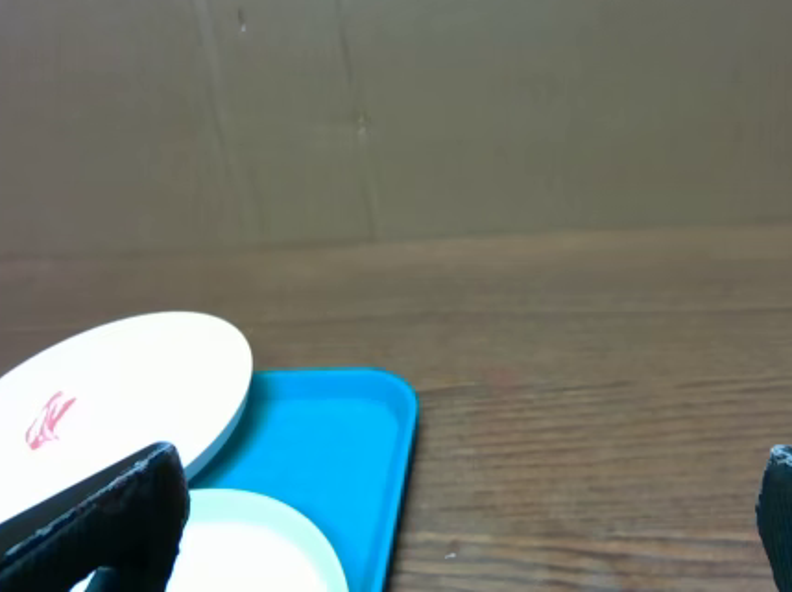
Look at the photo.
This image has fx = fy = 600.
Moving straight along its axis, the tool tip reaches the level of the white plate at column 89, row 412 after 24.8cm.
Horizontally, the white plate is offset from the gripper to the left.
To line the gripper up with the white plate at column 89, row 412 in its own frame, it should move 25.8cm to the left and 19.0cm down.
